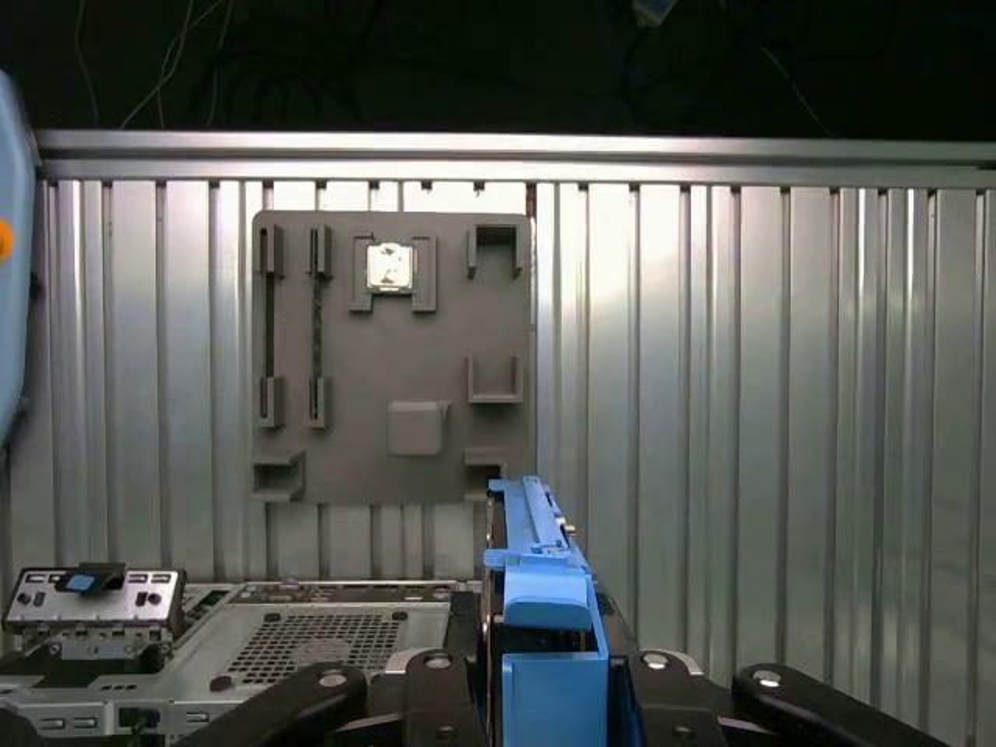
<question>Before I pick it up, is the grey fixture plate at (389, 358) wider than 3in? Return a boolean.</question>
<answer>True</answer>
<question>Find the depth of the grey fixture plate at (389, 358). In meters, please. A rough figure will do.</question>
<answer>0.46m.</answer>
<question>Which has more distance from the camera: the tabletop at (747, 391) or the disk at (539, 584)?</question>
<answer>The tabletop.</answer>
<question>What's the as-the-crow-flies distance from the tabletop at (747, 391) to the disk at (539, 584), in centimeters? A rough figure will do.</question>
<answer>40cm.</answer>
